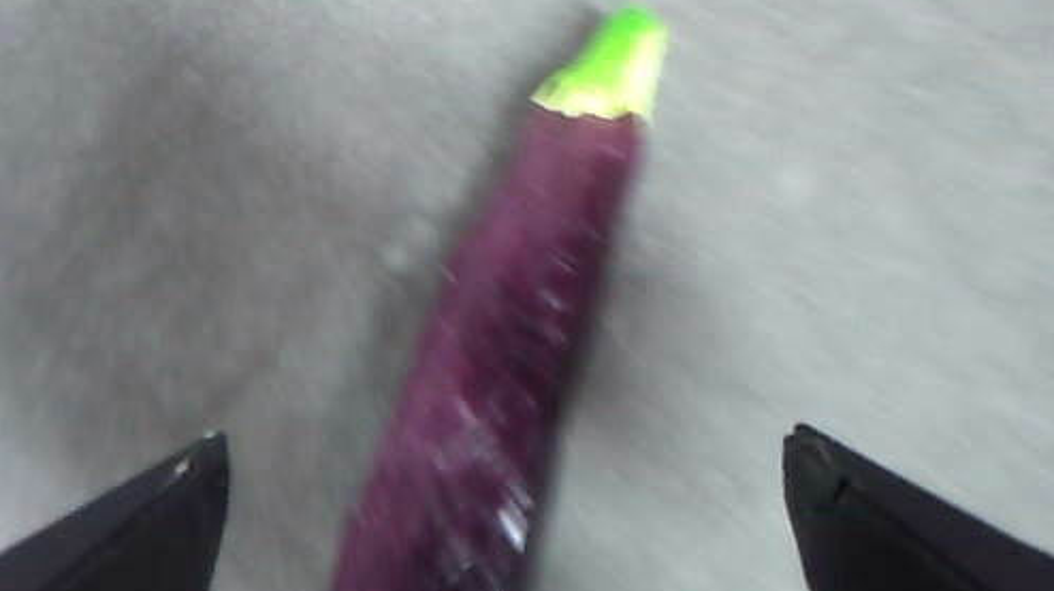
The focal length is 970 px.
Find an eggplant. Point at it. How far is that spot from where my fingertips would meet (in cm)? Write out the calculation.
Where the fingertips would meet: at (508, 462), depth ~ 13.3 cm
Eggplant: at (493, 417), depth ~ 20.8 cm
Forward = object depth - fingertip depth = 20.8 - 13.3 = 7.5 cm
Right of the fingertips ~ -0.3 cm
Down from the fingertips ~ 0.6 cm
Total distance = sqrt(forward**2 + right**2 + down**2) = sqrt(7.5**2 + (-0.3)**2 + 0.6**2) = 7.5 cm
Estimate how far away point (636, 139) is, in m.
0.231
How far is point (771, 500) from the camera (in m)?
0.229
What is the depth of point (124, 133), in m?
0.266
